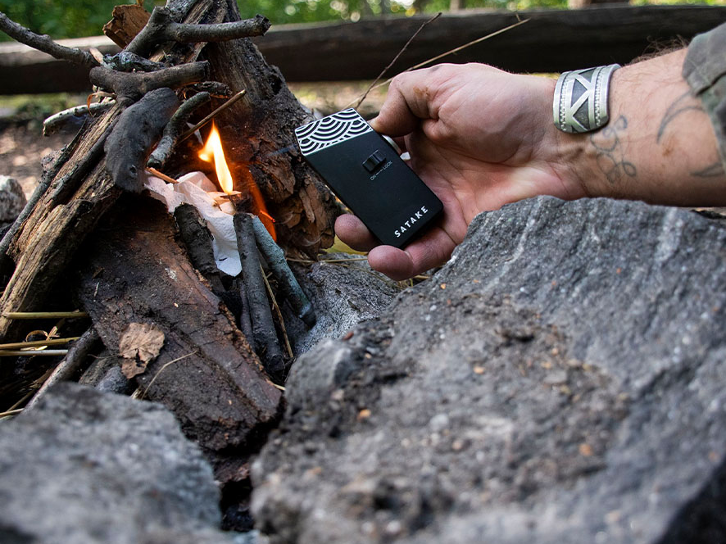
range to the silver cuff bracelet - 45 cm
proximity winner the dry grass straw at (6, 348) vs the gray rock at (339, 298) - the dry grass straw
